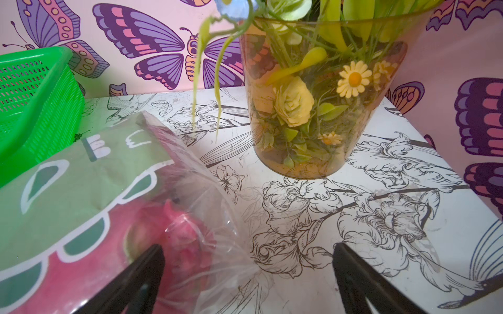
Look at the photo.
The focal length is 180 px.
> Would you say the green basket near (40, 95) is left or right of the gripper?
Left.
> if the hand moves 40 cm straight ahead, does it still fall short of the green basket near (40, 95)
No.
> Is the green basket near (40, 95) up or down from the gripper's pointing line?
Up.
